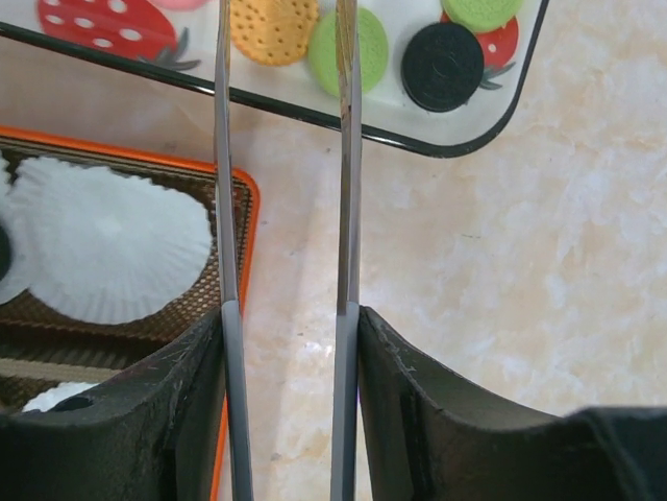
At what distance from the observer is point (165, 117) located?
0.237 meters

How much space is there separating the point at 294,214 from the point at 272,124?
0.052m

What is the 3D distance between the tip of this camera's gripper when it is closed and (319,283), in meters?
0.123

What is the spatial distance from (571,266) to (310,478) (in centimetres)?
22.2

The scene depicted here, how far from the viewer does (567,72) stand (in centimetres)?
28.2

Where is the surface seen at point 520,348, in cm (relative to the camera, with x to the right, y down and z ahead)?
(12.5, 6.6, 30.9)

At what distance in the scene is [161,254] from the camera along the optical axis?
241 millimetres

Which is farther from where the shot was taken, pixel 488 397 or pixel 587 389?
pixel 587 389

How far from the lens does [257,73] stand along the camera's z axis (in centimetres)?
23.9

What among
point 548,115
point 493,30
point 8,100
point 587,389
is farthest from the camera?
point 587,389

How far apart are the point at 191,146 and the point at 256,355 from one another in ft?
0.418

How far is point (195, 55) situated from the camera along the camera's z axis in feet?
0.756

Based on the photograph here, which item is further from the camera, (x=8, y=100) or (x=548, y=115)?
(x=548, y=115)

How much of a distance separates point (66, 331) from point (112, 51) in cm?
14.7

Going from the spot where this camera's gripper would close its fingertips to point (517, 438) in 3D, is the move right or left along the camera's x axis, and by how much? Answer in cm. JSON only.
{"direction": "right", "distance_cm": 3.1}

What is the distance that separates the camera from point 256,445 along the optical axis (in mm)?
281

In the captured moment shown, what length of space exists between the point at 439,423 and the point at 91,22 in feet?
0.815

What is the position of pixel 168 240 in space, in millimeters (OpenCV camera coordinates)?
(-90, -5, 240)

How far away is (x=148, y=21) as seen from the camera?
22.3 centimetres

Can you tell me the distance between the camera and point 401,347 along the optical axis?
10.8 centimetres

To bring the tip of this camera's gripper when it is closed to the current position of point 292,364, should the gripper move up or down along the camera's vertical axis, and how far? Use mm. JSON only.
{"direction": "down", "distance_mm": 49}

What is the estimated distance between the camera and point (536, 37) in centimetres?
25.8

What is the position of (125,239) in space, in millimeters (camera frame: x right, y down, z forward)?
(-113, -6, 238)

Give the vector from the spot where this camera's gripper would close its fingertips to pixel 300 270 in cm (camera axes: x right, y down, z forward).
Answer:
(-0.7, -0.9, 11.9)

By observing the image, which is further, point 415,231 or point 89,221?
point 415,231

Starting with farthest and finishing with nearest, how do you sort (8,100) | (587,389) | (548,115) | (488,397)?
1. (587,389)
2. (548,115)
3. (8,100)
4. (488,397)

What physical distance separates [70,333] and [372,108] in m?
0.206
